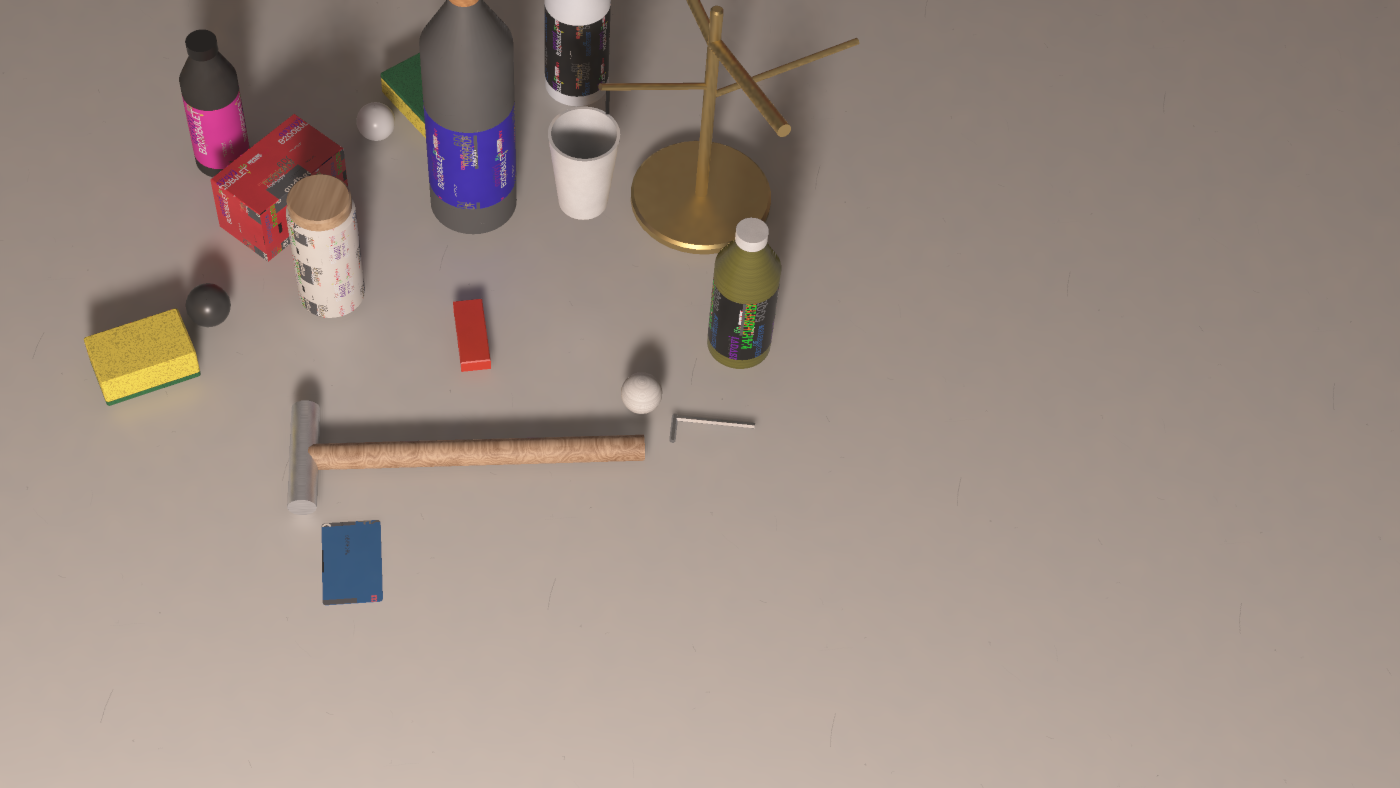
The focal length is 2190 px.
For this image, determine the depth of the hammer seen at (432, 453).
2.04 m
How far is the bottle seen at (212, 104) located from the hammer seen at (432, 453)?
0.42 m
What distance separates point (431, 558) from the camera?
2.00 m
